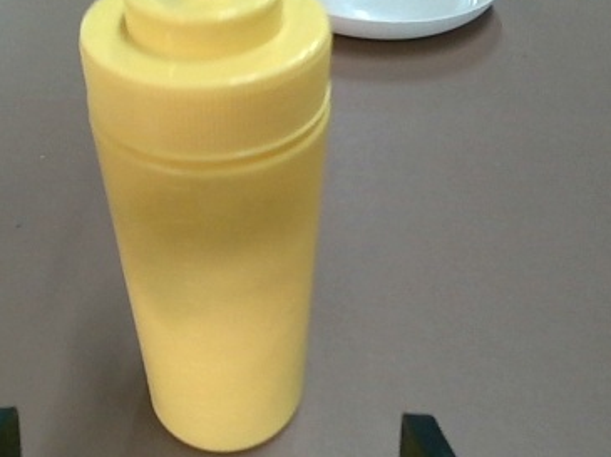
### I need to know whether the yellow squeeze bottle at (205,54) is less than 21 centimetres from the hand's fingertips. (yes/no)
yes

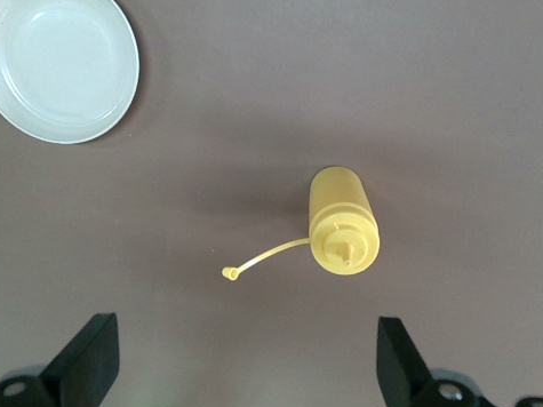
### I need to know whether the yellow squeeze bottle is less than 40 centimetres from the hand's fingertips. (yes/no)
yes

